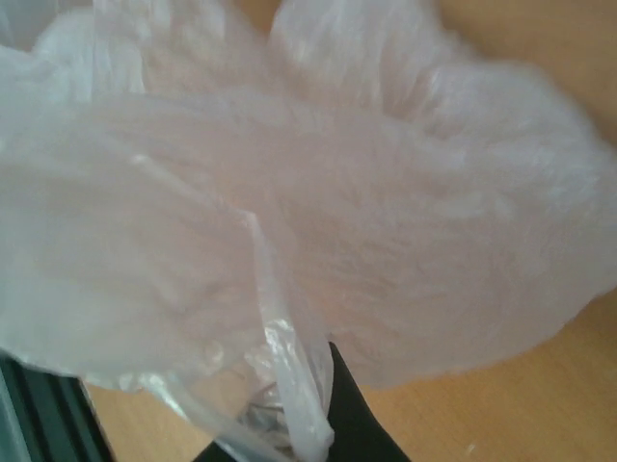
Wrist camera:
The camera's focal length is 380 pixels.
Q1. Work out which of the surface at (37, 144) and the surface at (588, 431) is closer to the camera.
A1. the surface at (588, 431)

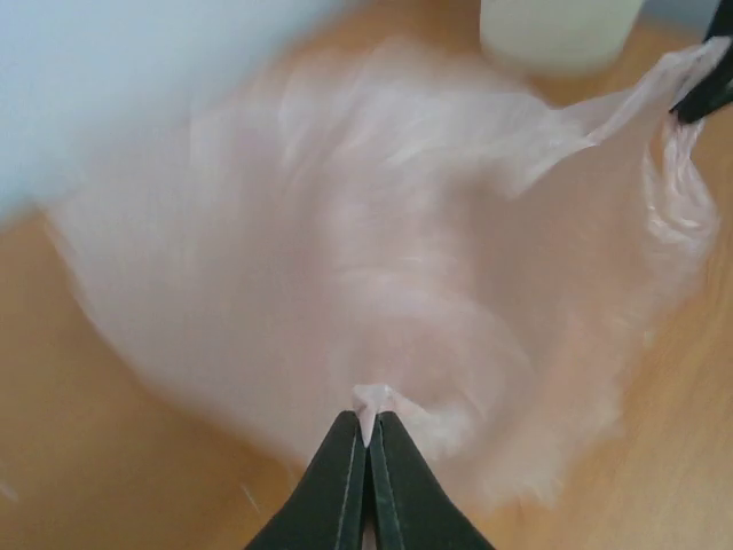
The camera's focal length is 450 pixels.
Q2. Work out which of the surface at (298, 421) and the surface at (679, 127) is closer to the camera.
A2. the surface at (679, 127)

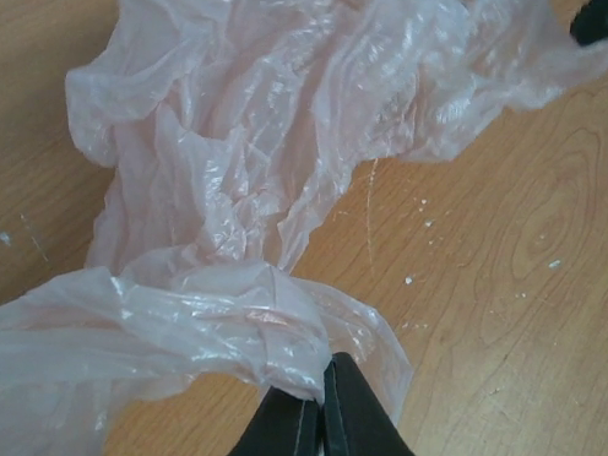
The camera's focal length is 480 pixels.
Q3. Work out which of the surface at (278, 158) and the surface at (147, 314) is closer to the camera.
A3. the surface at (147, 314)

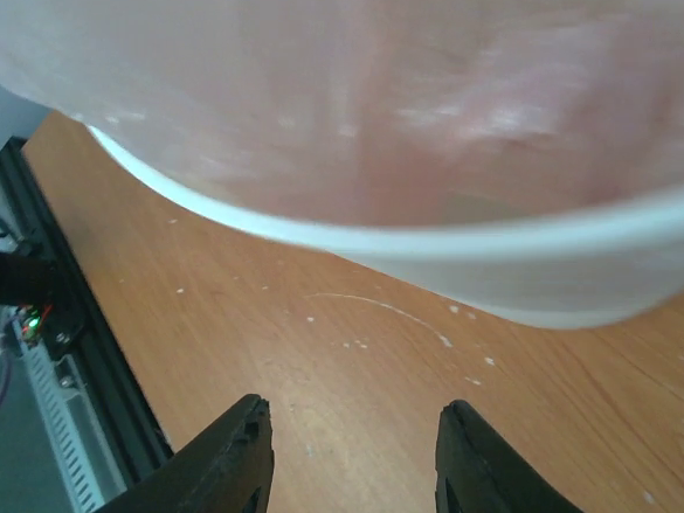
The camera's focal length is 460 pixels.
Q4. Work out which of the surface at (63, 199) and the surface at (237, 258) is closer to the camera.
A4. the surface at (237, 258)

